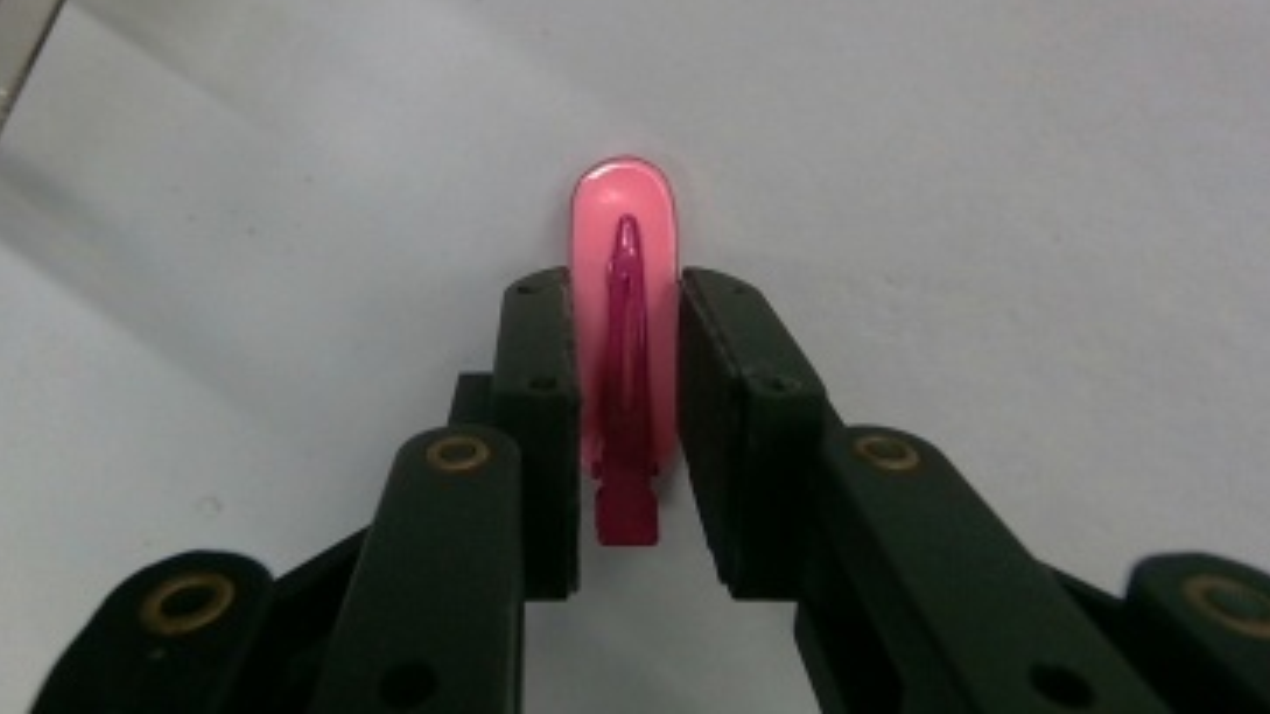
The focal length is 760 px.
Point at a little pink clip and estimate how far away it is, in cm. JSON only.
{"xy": [624, 267], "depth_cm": 9.0}
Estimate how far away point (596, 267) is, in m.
0.09
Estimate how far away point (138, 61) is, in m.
0.12
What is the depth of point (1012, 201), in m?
0.11
